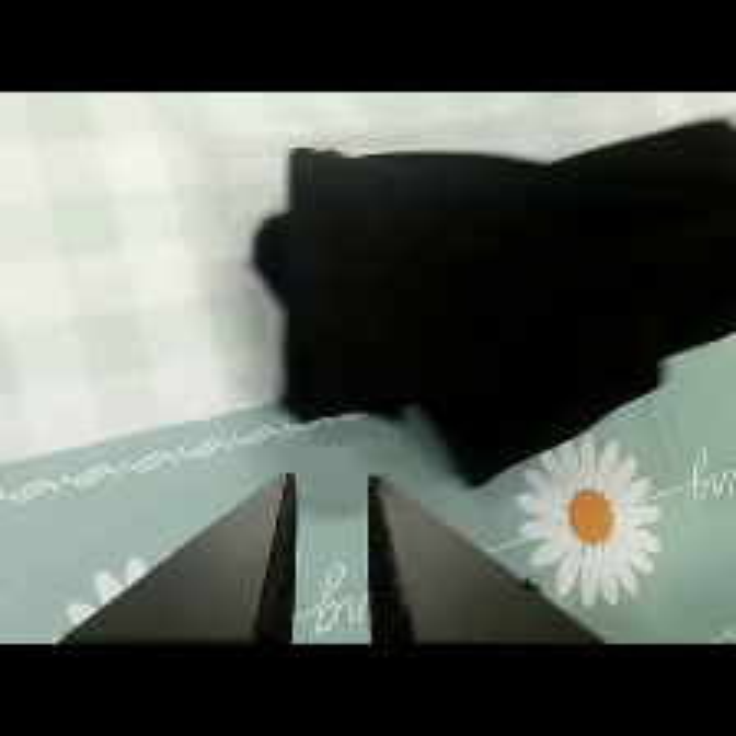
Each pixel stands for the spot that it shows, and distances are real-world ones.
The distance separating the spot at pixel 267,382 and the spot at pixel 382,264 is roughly 4.4 inches.
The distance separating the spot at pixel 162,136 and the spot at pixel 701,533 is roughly 19.2 inches.
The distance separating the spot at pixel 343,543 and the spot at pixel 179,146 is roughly 11.1 inches.
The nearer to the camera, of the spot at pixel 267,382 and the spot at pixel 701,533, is the spot at pixel 267,382.
